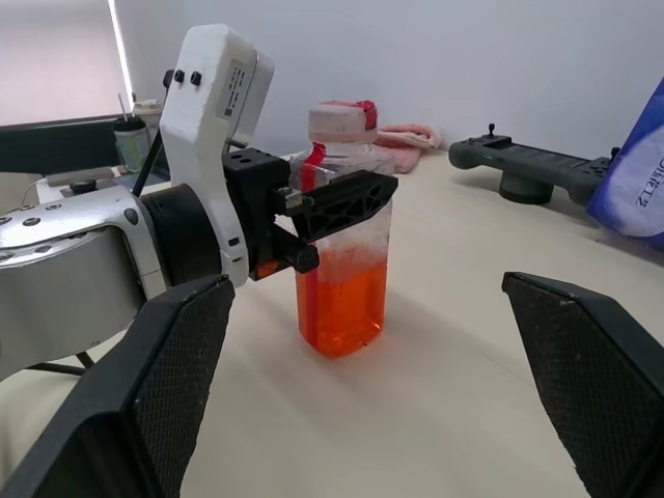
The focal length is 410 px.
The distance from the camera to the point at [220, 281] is 94mm.
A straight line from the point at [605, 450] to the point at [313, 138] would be 192mm long.
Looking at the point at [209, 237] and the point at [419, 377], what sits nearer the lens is the point at [209, 237].
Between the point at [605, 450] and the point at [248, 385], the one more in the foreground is the point at [605, 450].
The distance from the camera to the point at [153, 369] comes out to 62mm.
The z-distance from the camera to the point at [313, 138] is 225mm.
